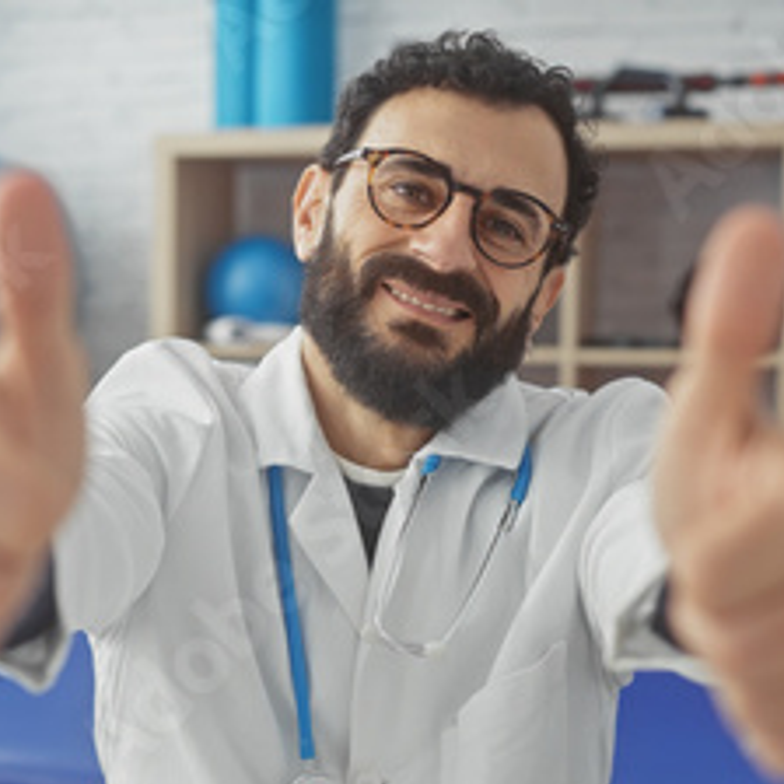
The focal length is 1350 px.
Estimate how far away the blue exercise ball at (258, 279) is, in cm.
323.4
